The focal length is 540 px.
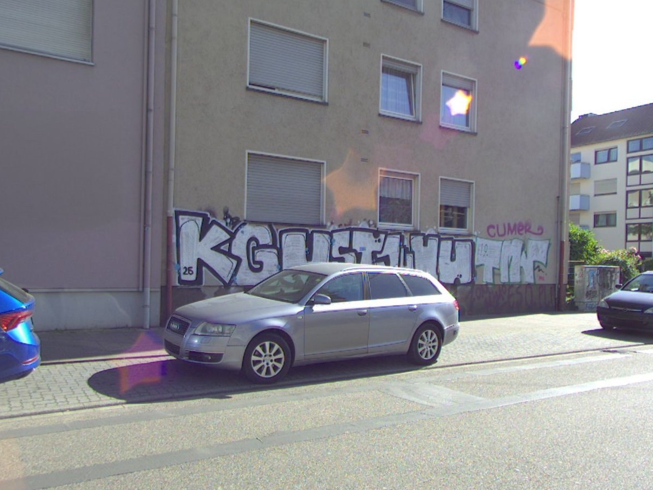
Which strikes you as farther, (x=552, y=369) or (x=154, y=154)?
(x=154, y=154)

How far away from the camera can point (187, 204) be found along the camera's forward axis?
10.8 metres

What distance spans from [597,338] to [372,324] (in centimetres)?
647

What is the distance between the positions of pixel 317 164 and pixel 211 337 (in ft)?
22.9

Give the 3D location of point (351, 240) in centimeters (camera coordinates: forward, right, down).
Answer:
(1326, 57, -11)

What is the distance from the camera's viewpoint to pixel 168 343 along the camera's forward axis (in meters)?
6.82

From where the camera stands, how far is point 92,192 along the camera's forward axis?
9.63 meters

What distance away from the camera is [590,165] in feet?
170

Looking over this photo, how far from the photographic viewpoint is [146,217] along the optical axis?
10.1 meters

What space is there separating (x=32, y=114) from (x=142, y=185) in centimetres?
222

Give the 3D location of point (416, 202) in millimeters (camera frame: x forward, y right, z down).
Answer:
(14510, 2324, -1067)

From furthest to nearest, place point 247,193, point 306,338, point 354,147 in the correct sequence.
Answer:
1. point 354,147
2. point 247,193
3. point 306,338

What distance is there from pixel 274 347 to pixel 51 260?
5.00m

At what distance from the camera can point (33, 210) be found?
9.22 metres

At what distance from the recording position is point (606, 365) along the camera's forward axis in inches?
340

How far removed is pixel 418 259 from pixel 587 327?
4187 millimetres

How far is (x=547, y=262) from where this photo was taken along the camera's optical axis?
17809 mm

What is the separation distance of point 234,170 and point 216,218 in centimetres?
106

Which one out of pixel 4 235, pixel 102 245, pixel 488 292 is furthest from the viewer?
pixel 488 292

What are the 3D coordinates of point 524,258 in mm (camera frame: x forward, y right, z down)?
(17198, 6000, 419)

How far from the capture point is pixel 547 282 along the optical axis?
17.8 meters

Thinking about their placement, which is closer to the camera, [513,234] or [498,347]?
[498,347]

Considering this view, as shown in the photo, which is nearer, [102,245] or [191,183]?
[102,245]
